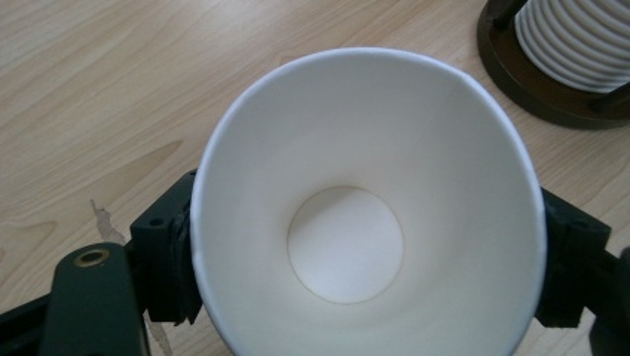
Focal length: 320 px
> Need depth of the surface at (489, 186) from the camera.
8 cm
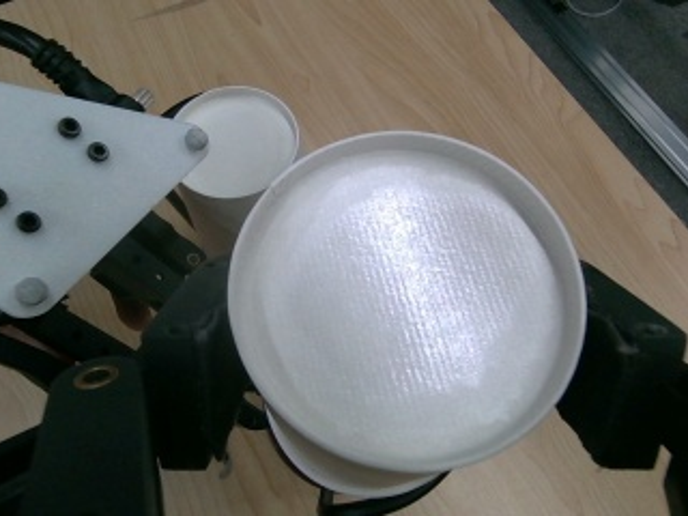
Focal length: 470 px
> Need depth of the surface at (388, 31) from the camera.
41 cm
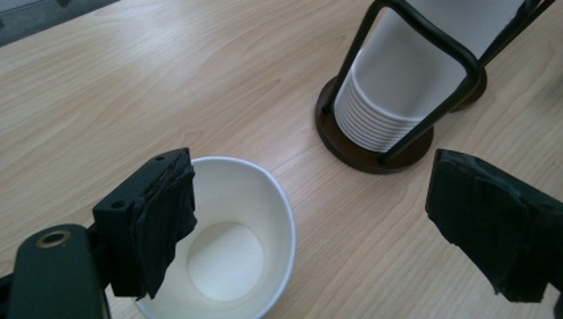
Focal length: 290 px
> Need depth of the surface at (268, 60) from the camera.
29 cm
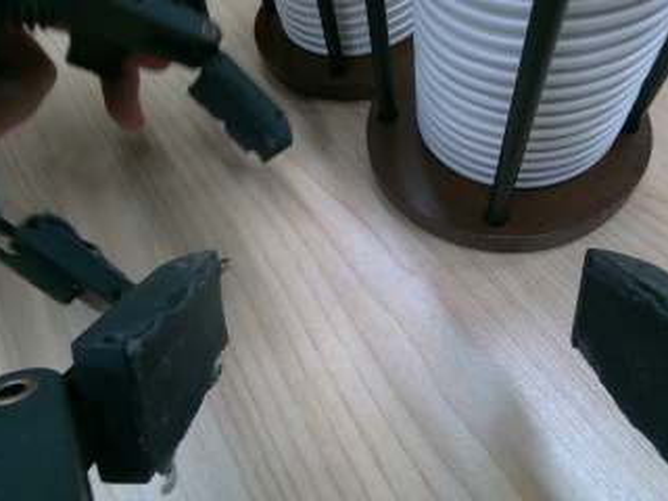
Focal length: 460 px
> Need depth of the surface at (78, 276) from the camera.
13 cm
